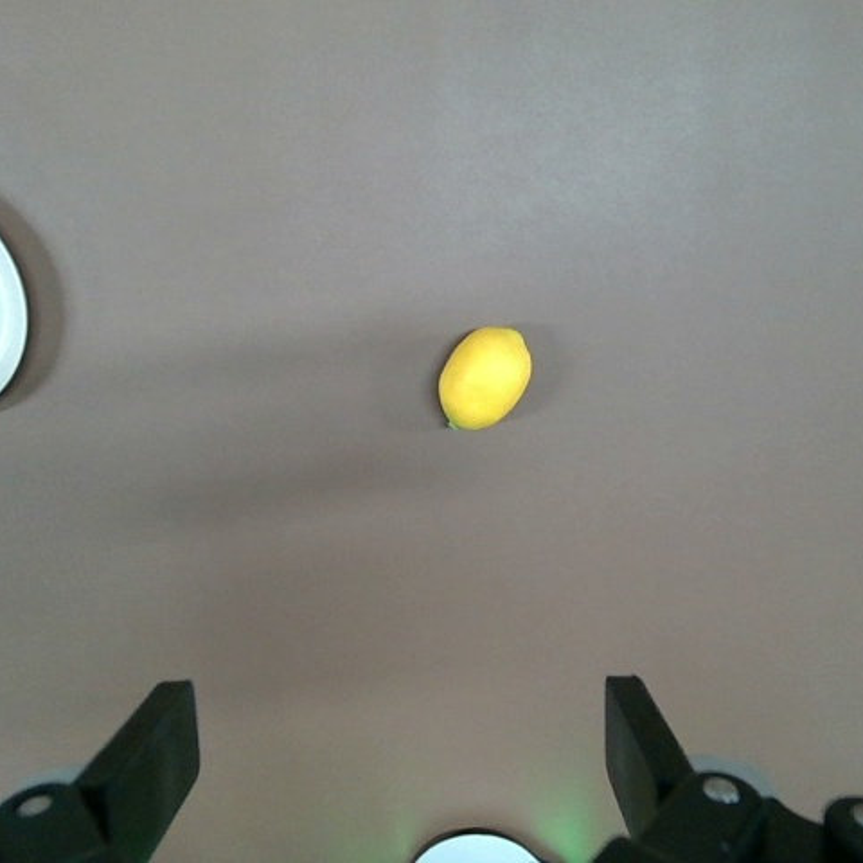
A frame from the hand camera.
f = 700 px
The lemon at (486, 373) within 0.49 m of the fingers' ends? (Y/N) Y
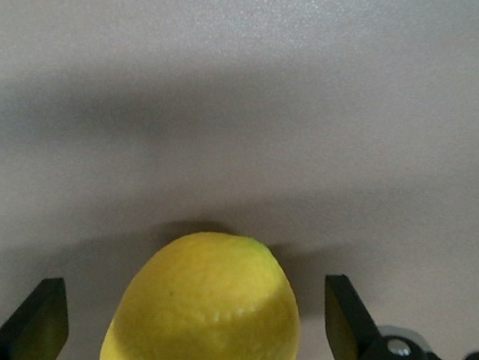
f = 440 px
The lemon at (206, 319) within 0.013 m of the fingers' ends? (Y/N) N
